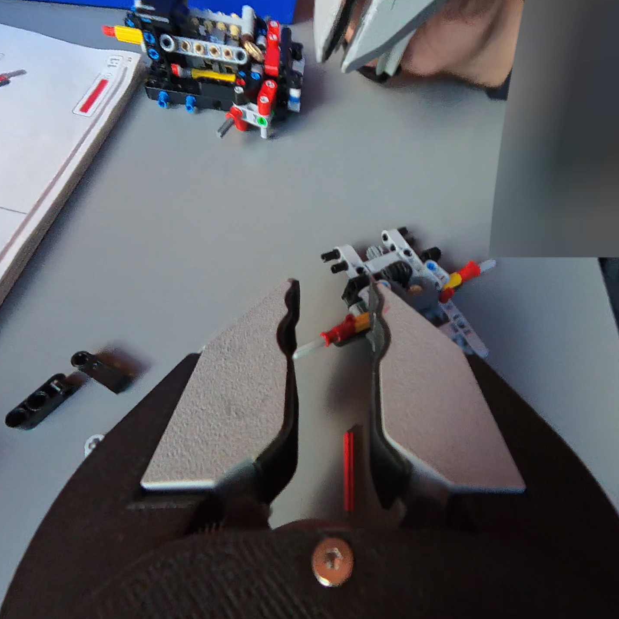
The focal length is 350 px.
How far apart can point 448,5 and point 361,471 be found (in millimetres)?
260

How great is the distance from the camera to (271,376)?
0.087m

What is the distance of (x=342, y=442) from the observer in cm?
15.7

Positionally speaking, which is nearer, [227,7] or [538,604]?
[538,604]

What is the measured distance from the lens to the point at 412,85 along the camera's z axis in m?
0.289

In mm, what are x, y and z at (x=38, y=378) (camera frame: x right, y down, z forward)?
(-111, 29, 153)

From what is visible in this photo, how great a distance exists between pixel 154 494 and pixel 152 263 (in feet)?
0.462

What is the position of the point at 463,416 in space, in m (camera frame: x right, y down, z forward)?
(0.034, 0.024, 0.073)

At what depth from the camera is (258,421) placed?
76 mm

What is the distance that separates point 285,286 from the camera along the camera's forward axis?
0.126m

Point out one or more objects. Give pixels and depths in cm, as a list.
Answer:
- thin red axle (349, 468): 14.9 cm
- grey table (212, 216): 20.2 cm

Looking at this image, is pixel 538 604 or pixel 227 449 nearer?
pixel 538 604

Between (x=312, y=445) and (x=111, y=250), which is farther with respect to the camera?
(x=111, y=250)

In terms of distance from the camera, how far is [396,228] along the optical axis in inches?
8.61

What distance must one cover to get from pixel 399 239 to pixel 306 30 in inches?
8.90

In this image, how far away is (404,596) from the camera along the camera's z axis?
0.045 metres

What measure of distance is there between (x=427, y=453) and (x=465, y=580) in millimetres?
23

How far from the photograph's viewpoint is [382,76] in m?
0.278
